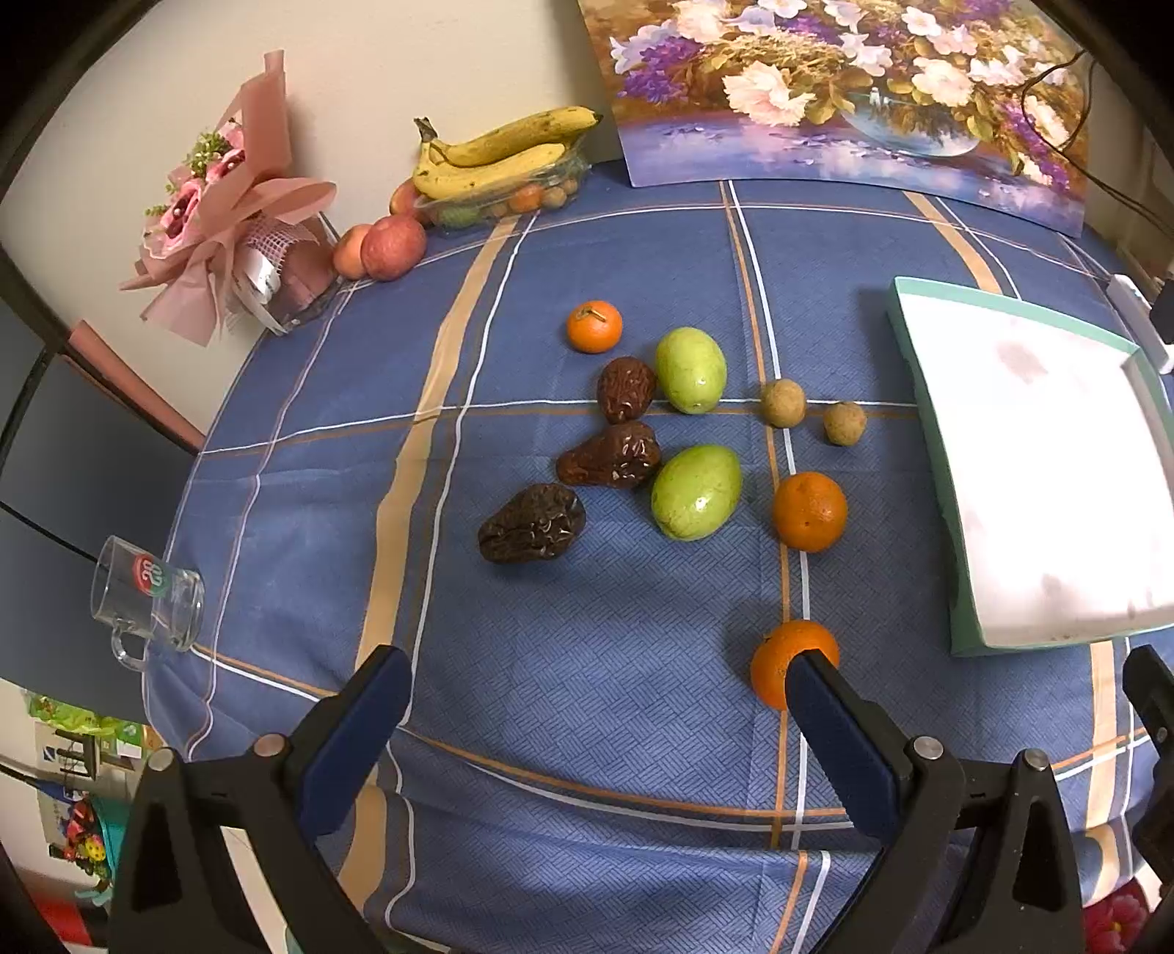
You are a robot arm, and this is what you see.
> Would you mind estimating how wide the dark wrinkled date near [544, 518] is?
That'd be about 3.7 centimetres.
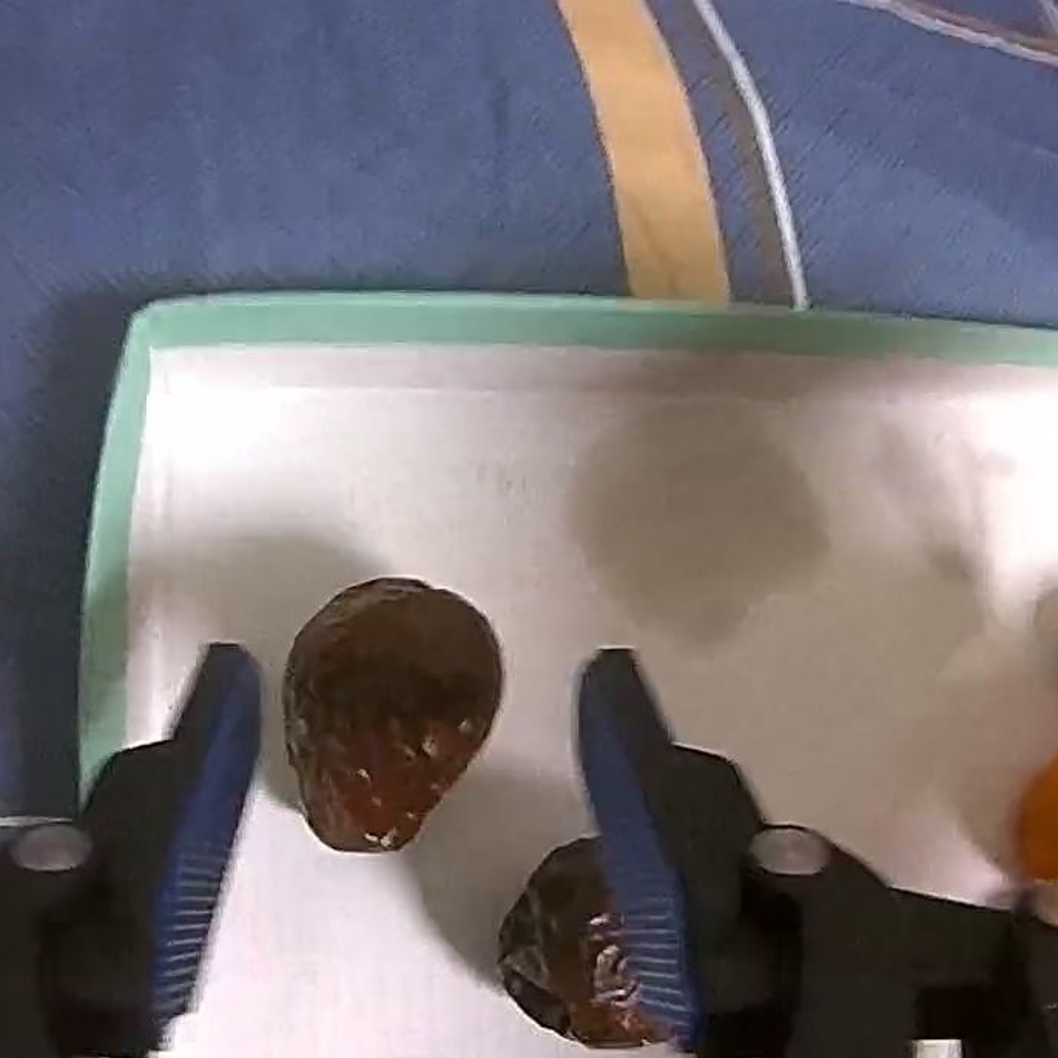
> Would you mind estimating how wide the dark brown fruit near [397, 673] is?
That'd be about 3.1 centimetres.
